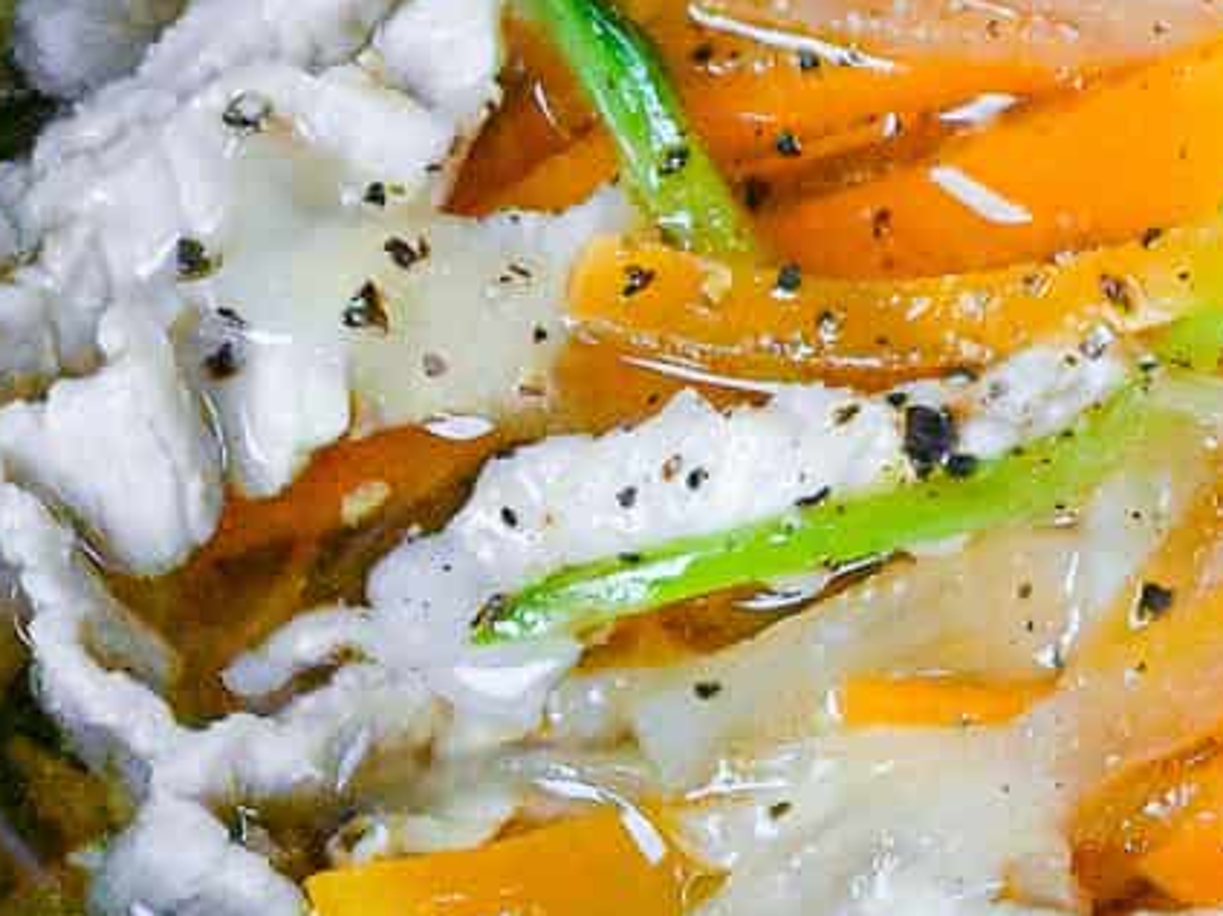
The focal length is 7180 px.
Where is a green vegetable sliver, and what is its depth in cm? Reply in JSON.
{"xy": [834, 530], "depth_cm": 26.4}
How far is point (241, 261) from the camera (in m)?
0.268
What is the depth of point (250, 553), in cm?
27.1
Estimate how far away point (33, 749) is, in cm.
26.5
